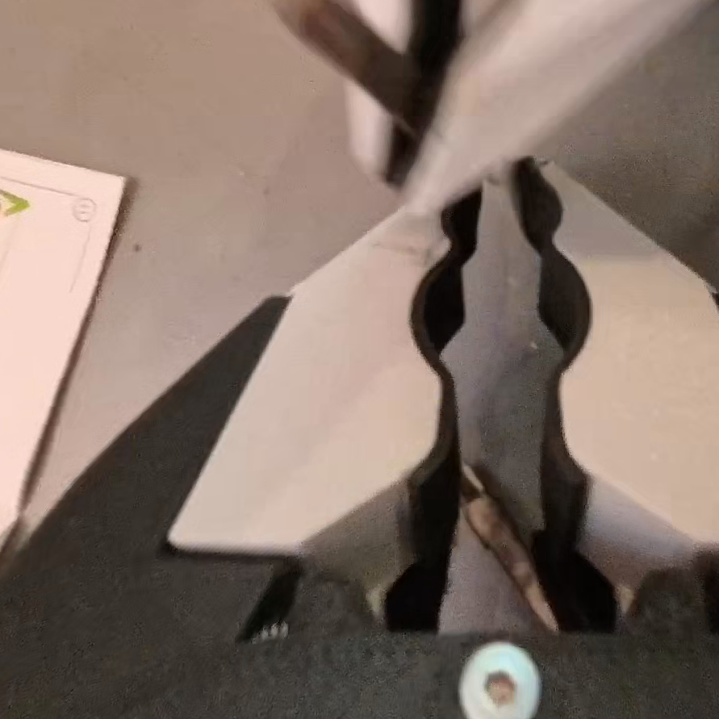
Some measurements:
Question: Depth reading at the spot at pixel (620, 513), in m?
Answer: 0.066m

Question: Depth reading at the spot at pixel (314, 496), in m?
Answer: 0.074m

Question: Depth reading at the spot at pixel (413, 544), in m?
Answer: 0.078m

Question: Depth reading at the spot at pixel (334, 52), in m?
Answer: 0.078m

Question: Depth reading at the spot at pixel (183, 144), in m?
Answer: 0.185m

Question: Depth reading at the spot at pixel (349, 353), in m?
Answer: 0.089m

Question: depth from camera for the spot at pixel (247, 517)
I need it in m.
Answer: 0.073m

